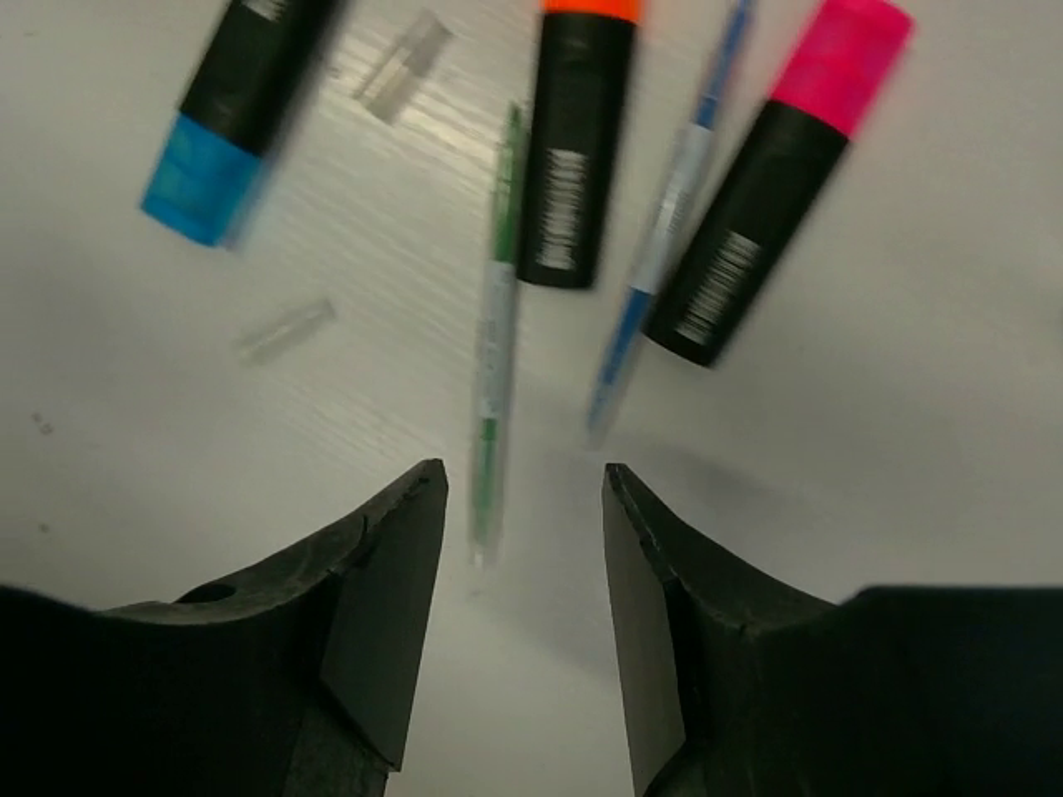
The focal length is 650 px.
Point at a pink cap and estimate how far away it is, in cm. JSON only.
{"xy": [832, 78], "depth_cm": 16.9}
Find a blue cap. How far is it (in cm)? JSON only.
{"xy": [205, 175], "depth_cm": 19.1}
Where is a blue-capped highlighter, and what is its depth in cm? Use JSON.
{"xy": [259, 53], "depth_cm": 18.2}
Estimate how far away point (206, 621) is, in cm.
5.5
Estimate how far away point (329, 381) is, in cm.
21.5
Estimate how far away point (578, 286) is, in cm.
19.2
